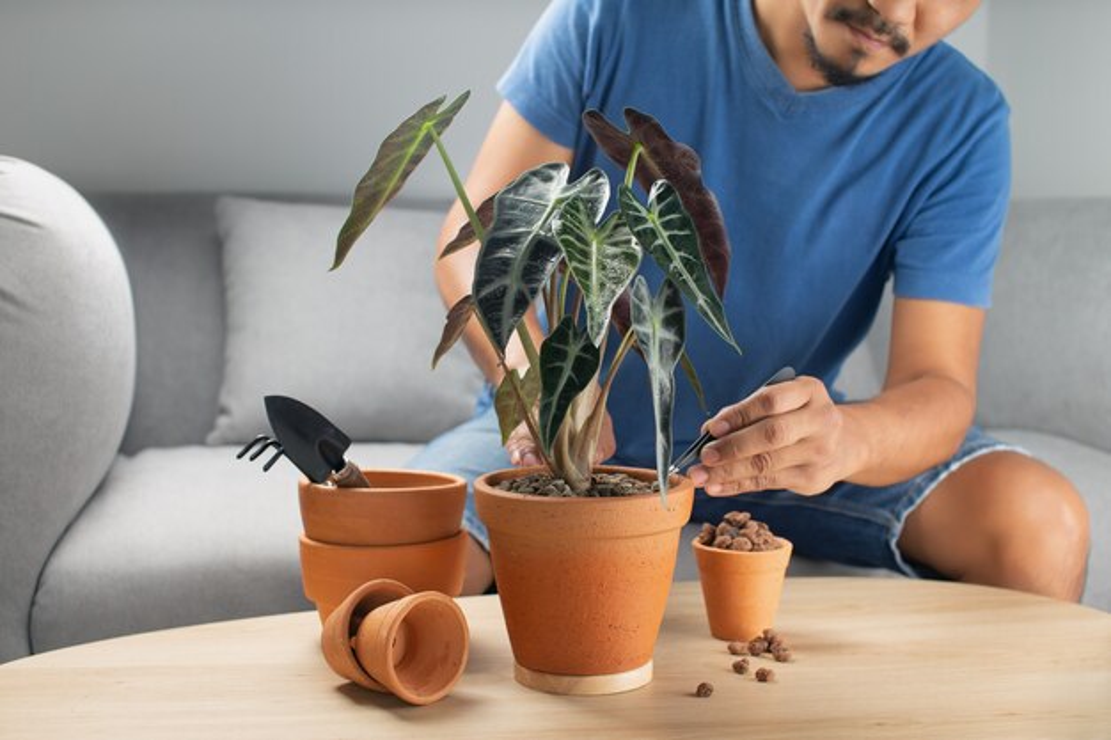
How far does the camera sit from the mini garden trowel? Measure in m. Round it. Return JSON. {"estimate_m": 1.6}
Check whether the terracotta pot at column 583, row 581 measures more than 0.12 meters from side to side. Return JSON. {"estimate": true}
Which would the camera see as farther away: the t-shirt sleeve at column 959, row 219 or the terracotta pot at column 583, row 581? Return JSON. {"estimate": "t-shirt sleeve"}
